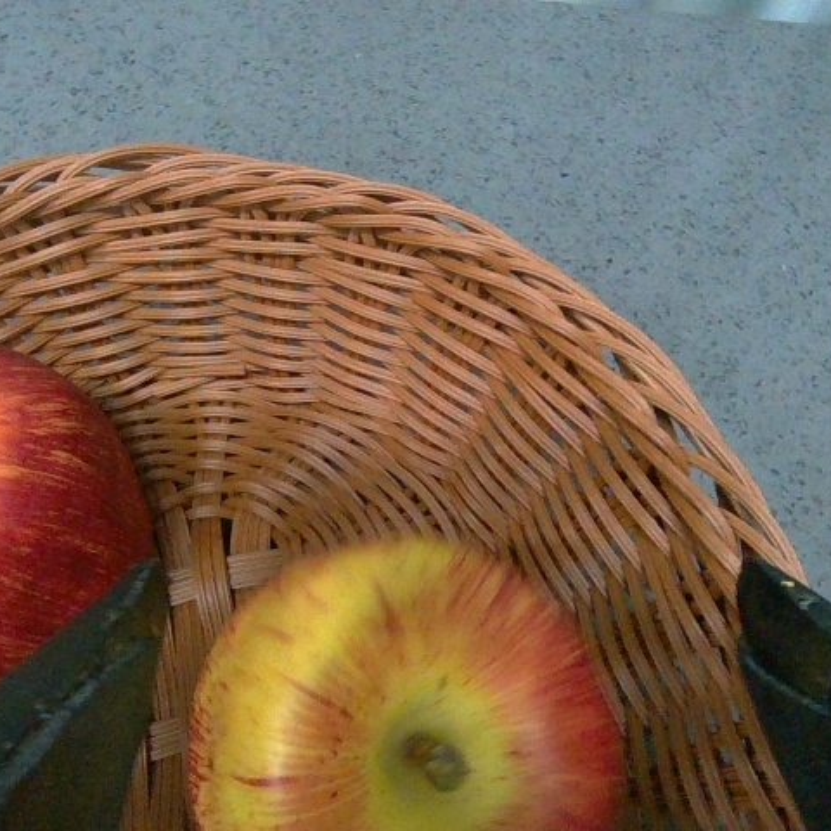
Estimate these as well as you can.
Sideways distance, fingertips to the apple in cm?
left: 0.5 centimetres
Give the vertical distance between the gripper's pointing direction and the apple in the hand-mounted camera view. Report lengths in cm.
down: 1.3 centimetres
